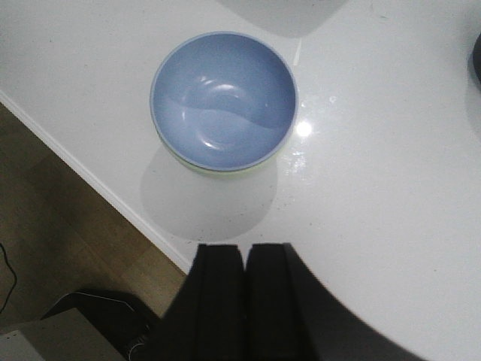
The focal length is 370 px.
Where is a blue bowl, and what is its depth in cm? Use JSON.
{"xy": [222, 94], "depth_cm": 39.9}
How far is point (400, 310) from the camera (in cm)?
33.6
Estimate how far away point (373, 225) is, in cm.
36.8
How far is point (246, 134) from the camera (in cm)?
38.7
